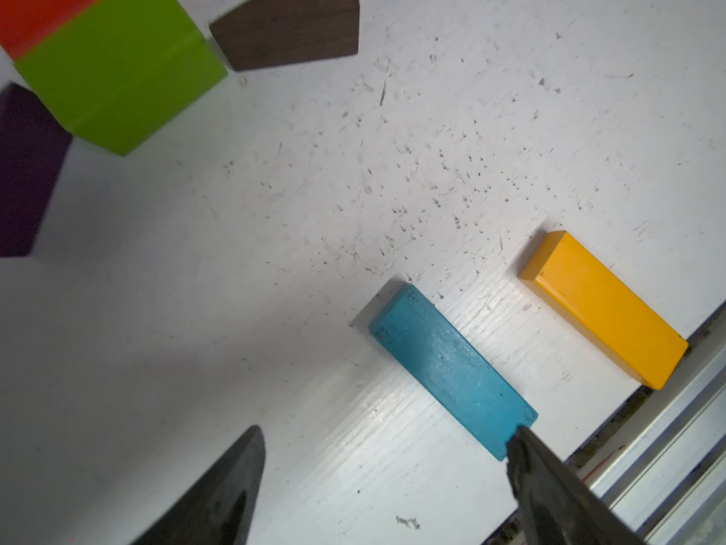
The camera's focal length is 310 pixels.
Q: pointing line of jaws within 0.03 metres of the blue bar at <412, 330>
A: yes
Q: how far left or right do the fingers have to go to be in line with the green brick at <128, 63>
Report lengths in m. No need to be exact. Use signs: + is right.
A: -0.10
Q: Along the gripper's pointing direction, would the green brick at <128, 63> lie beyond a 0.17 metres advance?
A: no
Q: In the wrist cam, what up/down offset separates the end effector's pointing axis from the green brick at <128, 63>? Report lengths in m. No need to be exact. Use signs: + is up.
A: 0.10
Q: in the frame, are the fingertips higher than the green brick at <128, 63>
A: no
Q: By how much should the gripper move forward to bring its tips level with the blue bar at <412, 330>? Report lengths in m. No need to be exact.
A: 0.05
